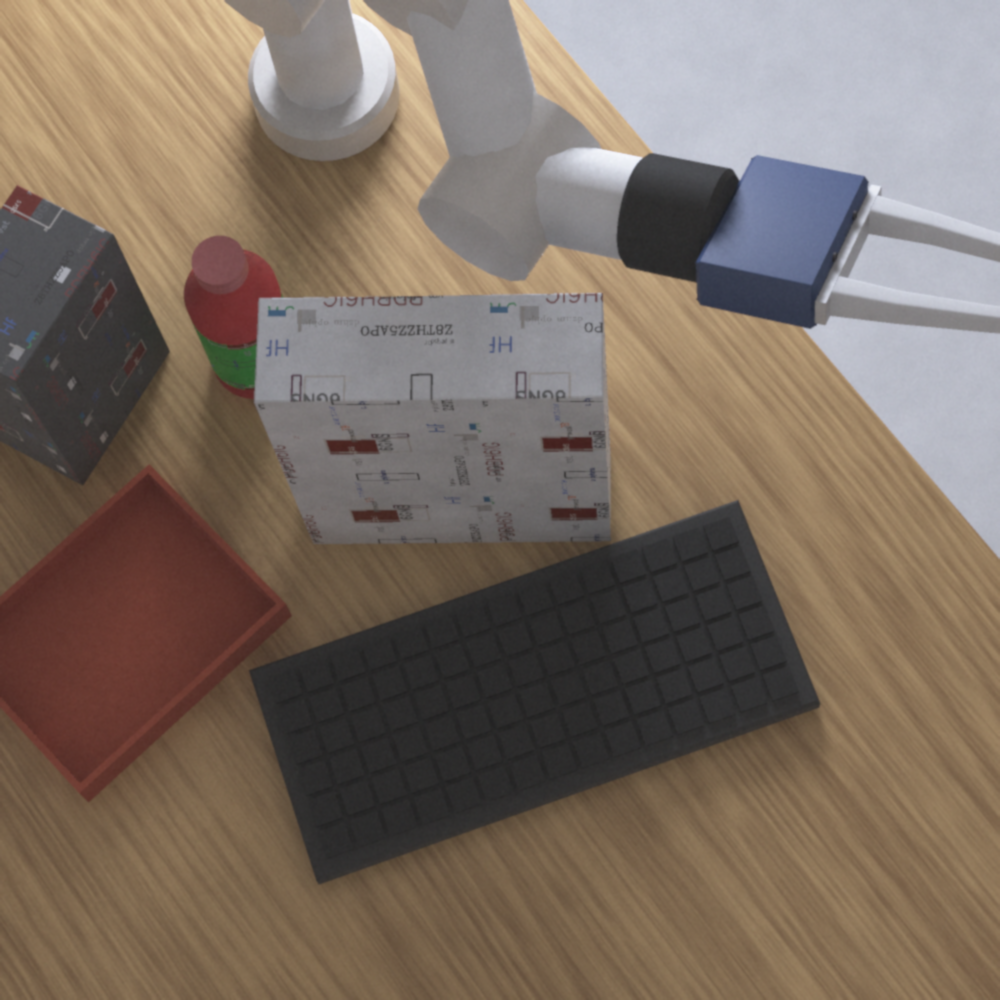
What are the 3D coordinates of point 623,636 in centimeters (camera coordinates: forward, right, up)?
(140.3, 7.1, -7.8)

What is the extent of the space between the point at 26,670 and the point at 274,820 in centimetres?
17.3

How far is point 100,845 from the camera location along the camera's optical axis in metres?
1.398

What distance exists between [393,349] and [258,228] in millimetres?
312

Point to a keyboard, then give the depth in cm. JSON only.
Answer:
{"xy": [531, 691], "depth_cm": 139.5}

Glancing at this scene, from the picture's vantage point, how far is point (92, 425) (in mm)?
1439

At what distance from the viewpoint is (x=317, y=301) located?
124.9 centimetres

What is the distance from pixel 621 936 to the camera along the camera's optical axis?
1.364 m

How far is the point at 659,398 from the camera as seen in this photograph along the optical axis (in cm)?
146.8

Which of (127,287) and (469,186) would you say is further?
(127,287)

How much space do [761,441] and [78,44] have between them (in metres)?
0.510

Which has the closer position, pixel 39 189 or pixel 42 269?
pixel 42 269

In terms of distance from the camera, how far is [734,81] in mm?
2592

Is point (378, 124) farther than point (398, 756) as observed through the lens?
Yes

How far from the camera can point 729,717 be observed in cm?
138.7

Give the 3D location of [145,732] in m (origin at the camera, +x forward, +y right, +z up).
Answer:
(1.393, -0.201, -0.132)

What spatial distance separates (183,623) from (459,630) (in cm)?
16.3

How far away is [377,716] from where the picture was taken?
54.96 inches

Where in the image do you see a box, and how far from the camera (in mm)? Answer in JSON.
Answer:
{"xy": [439, 416], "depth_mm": 1250}
